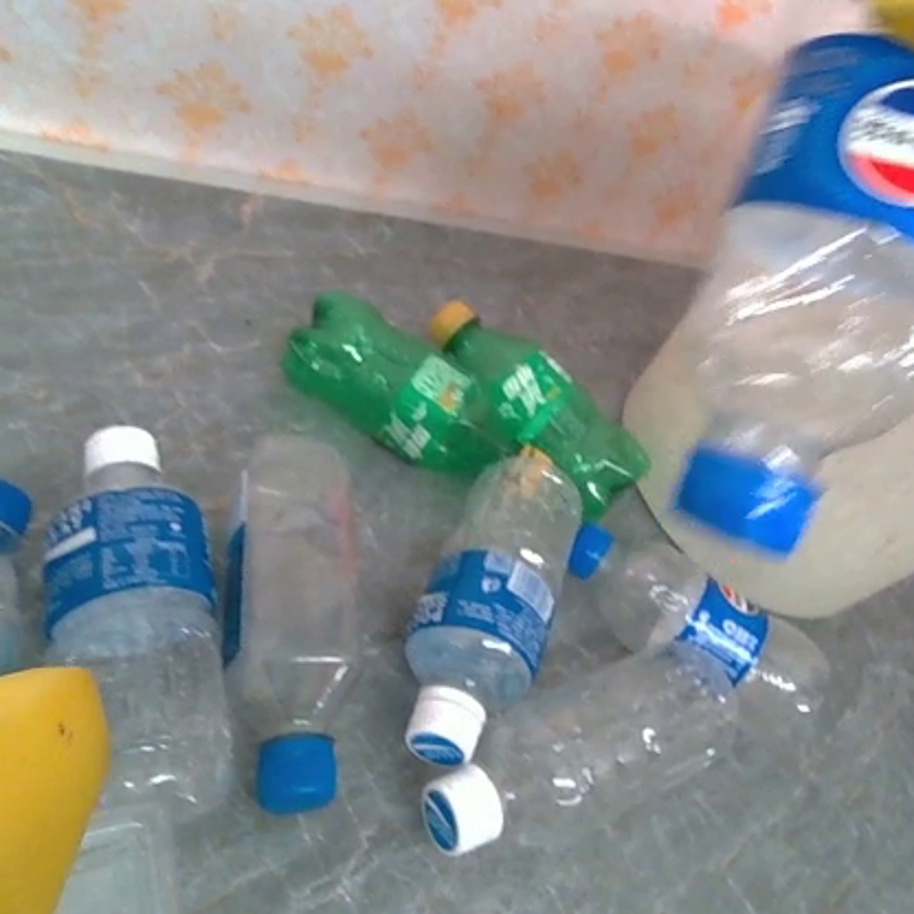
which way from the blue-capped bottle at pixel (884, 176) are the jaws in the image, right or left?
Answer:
Left
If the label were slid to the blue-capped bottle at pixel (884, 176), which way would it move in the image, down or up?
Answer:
Up
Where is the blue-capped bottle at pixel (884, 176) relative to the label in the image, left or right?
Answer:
Right
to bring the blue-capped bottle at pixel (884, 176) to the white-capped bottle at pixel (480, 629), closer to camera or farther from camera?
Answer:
Farther
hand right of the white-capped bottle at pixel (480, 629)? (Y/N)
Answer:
Y
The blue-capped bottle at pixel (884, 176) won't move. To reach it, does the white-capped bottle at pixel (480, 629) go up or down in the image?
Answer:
Up
